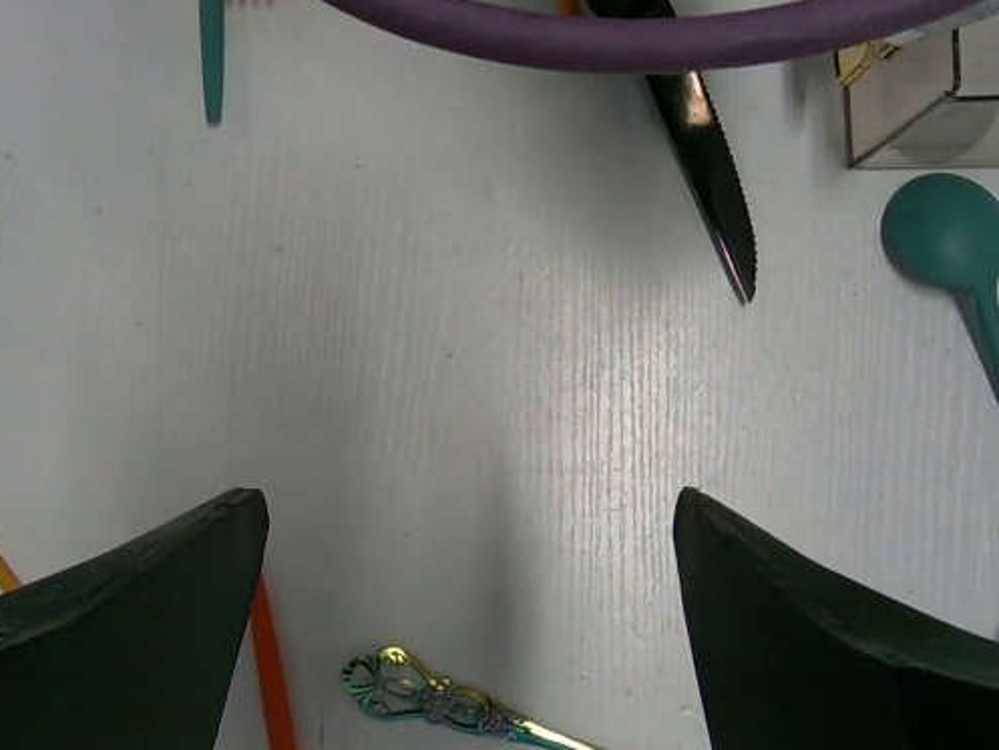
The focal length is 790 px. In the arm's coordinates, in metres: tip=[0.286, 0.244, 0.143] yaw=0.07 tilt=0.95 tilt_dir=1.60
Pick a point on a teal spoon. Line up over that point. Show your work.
Teal spoon: at (945, 230)
Where the gripper would land: (464, 493)
Offset right in the image ≈ 0.169 m
Offset up in the image ≈ 0.094 m
Image right, in the arm's axes = (cos(yaw), sin(yaw)) = (cos(0.07), sin(0.07)) = (0.998, 0.070)
Image up, in the arm's axes = (-sin(yaw), cos(yaw)) = (-0.070, 0.998)
Move = offset right * image right + offset up * image up = 0.169 * (0.998, 0.070) + 0.094 * (-0.070, 0.998) = (0.162, 0.106) m
Goal = tip + move = (0.286, 0.244) + (0.162, 0.106) = (0.448, 0.350) m
Distance to move = sqrt(0.162^2 + 0.106^2) = 0.194 m
Lined up before moving (within 0.02 m)? 0.194 >= 0.02, so no
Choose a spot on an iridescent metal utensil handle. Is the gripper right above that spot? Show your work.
Iridescent metal utensil handle: at (390, 684)
Where the gripper would land: (464, 493)
Offset right in the image ≈ -0.026 m
Offset up in the image ≈ -0.066 m
Image right, in the arm's axes = (cos(yaw), sin(yaw)) = (cos(0.07), sin(0.07)) = (0.998, 0.070)
Image up, in the arm's axes = (-sin(yaw), cos(yaw)) = (-0.070, 0.998)
Move = offset right * image right + offset up * image up = -0.026 * (0.998, 0.070) + (-0.066) * (-0.070, 0.998) = (-0.021, -0.068) m
Goal = tip + move = (0.286, 0.244) + (-0.021, -0.068) = (0.265, 0.176) m
Distance to move = sqrt((-0.021)^2 + (-0.068)^2) = 0.071 m
Lined up (within 0.02 m)? 0.071 >= 0.02, so no
